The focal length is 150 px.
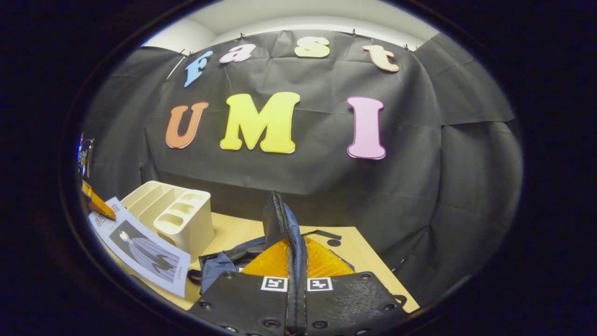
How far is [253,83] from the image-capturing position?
1.941 feet

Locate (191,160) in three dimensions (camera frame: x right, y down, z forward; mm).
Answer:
(-556, -132, 679)

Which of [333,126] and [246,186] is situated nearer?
[333,126]

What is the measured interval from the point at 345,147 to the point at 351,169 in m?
0.10

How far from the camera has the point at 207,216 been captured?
0.42 m

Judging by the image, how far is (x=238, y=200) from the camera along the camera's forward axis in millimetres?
672

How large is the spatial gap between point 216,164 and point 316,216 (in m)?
0.54

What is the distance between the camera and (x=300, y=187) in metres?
0.62

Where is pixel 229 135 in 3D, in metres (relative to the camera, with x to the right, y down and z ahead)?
(-0.309, -0.247, 0.644)

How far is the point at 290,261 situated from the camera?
0.303 ft

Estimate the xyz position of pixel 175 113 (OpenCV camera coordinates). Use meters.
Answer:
(-0.704, -0.454, 0.599)

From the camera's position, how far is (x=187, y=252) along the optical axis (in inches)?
11.05

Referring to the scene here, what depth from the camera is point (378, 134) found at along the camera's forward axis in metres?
0.52

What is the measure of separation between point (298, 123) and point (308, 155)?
15.4 centimetres

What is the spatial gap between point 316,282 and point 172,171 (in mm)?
945

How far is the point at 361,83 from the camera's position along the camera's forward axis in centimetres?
52.0

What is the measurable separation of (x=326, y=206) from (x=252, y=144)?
0.44m

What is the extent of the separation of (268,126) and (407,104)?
0.65 meters

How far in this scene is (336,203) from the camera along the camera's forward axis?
2.060ft

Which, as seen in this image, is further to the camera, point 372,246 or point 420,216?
point 372,246
